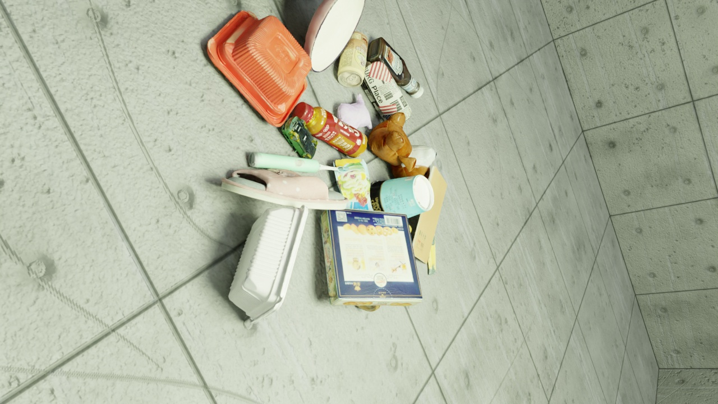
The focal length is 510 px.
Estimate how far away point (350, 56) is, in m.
1.105
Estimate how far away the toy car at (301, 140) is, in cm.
96.4
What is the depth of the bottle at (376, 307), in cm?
106.3
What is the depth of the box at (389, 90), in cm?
119.1
